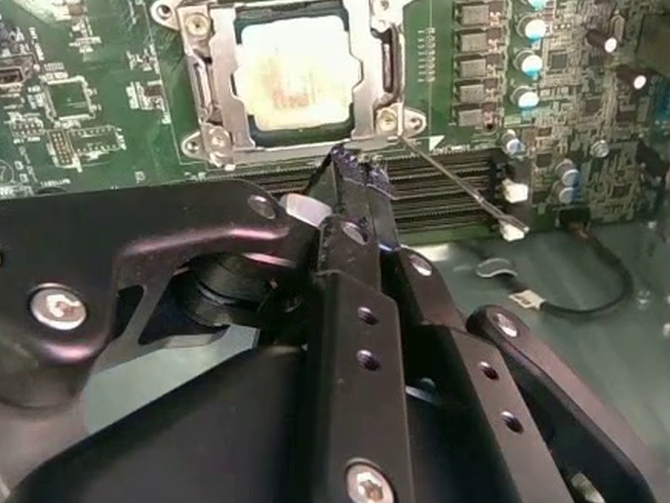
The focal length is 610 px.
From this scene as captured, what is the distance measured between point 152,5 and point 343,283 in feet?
0.548

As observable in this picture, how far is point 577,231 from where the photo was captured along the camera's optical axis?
0.927 ft

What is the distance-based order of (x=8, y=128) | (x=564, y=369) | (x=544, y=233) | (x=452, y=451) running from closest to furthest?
(x=452, y=451) → (x=564, y=369) → (x=8, y=128) → (x=544, y=233)

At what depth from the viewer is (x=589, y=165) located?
27.4cm

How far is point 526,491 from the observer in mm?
73

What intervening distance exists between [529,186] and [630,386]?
0.097 metres

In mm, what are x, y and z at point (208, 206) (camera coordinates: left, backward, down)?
(21, -102, -8)

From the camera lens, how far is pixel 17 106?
23.6 cm

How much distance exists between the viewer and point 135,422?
0.067 metres

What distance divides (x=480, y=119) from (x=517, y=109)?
19 millimetres

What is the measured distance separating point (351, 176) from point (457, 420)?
0.079 meters

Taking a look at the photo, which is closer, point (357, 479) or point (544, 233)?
point (357, 479)

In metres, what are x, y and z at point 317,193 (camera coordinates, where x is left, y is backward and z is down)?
(0.005, -0.156, -0.015)

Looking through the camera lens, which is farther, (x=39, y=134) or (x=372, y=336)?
(x=39, y=134)

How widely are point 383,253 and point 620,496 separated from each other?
0.061 metres

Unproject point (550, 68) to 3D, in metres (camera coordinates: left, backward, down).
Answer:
(-0.087, -0.246, -0.074)

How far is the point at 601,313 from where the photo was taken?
249 mm

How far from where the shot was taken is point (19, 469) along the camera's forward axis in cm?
6.2

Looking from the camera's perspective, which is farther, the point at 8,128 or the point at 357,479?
the point at 8,128

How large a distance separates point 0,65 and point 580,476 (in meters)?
0.235

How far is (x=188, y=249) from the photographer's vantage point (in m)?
0.094

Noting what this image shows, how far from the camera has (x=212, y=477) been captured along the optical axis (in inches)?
2.52

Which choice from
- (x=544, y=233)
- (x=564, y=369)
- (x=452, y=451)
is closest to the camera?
(x=452, y=451)
